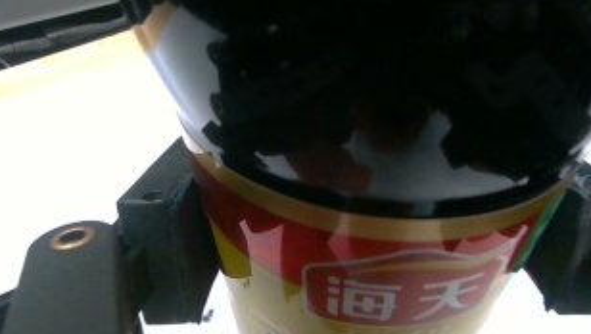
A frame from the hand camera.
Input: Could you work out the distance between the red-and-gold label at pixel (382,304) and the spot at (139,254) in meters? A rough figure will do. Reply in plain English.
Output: Roughly 0.05 m in a straight line.
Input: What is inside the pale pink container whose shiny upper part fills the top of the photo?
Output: It's dark, nearly black, not pale pink; the contents can't be identified.
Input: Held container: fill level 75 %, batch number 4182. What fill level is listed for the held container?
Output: 75 %
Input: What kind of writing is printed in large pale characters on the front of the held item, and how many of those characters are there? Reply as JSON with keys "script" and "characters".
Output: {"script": "Chinese", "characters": 2}
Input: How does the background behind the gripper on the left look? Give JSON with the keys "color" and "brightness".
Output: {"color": "white", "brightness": "very bright"}
